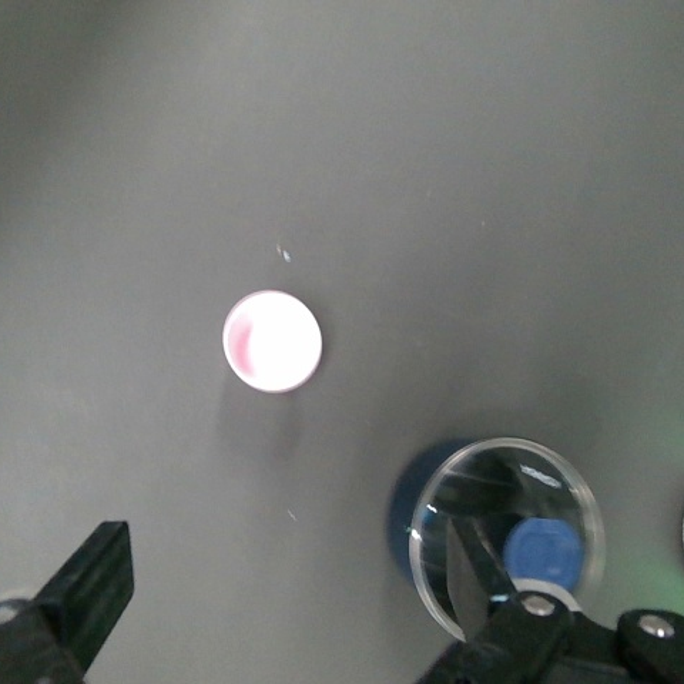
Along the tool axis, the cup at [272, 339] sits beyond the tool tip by 0.283 meters.
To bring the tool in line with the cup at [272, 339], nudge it left.
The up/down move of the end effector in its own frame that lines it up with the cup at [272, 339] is 0.044 meters up.
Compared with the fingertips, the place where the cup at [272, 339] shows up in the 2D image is higher.
